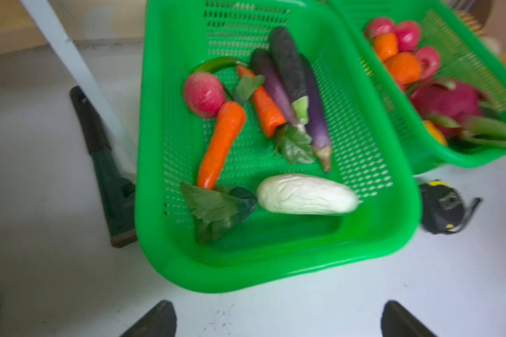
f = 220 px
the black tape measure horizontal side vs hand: right
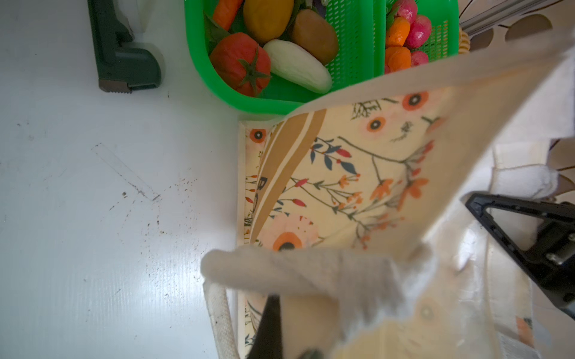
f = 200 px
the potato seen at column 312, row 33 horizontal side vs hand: right
